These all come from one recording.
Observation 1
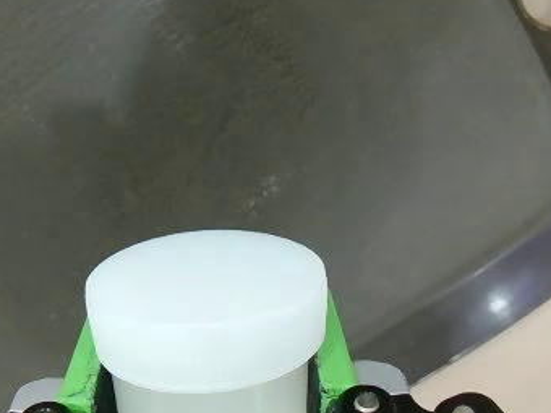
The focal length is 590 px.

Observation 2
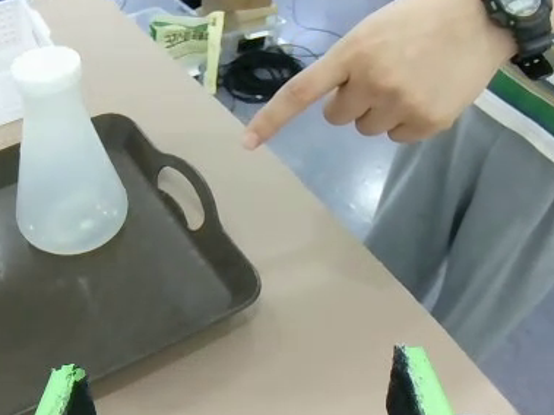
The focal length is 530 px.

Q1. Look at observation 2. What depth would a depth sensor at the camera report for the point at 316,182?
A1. roughly 73.8 inches

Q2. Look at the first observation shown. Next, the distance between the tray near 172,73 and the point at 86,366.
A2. roughly 5.4 inches

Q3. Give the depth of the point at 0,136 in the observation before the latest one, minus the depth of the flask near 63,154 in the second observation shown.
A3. -6.2 inches

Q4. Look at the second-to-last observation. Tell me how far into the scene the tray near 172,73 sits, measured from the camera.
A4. roughly 8.8 inches

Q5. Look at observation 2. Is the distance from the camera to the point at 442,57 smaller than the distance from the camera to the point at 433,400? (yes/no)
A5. no

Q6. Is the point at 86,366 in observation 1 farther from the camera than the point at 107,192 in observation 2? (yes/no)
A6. no

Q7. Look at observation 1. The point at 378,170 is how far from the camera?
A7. roughly 9.6 inches

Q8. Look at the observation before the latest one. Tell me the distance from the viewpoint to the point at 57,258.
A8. roughly 9.9 inches

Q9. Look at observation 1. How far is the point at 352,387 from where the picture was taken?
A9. roughly 4.3 inches

